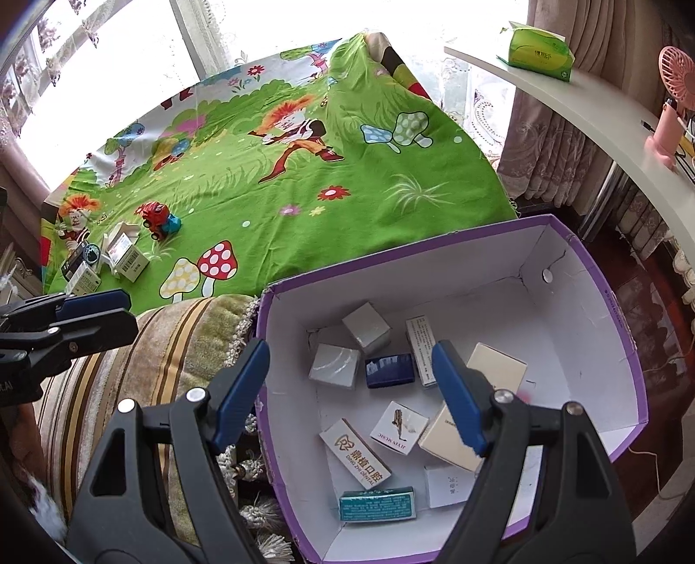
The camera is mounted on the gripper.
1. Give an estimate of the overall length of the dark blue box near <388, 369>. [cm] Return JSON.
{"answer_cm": 5}
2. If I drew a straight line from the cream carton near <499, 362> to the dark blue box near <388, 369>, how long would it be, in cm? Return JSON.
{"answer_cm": 11}
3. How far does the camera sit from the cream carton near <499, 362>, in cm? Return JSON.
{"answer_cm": 18}
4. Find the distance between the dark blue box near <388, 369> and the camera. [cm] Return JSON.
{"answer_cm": 25}
